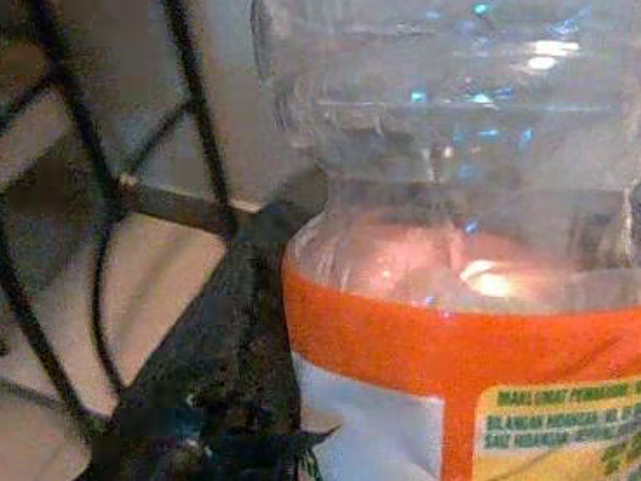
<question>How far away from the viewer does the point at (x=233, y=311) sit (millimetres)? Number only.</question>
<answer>69</answer>
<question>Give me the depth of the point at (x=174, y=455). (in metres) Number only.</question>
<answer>0.059</answer>
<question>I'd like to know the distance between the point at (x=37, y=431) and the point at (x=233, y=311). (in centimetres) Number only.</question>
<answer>97.9</answer>
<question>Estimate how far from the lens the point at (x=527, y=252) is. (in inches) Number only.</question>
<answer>2.5</answer>
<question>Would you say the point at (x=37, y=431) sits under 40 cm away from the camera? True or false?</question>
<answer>false</answer>
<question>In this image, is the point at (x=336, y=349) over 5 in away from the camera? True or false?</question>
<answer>false</answer>
